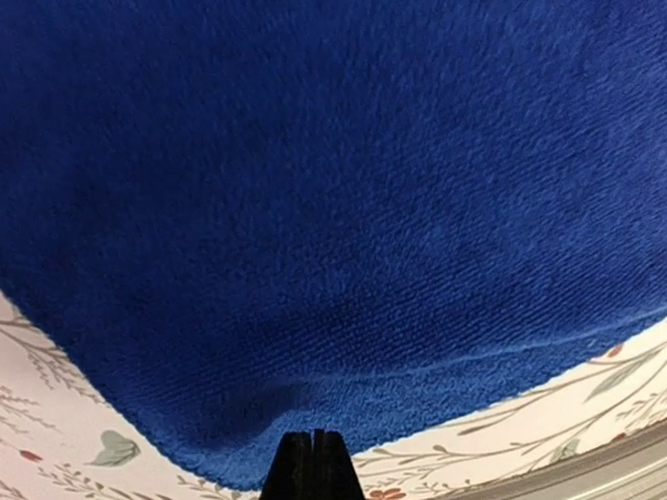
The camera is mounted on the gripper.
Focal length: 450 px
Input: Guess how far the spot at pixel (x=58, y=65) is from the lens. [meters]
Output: It's roughly 0.061m from the lens.
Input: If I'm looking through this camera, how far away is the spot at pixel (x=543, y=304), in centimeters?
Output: Roughly 9.4cm from the viewpoint.
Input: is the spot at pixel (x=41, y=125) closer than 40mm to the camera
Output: Nope.
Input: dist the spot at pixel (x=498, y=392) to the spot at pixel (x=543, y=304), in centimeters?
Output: approx 3.1cm
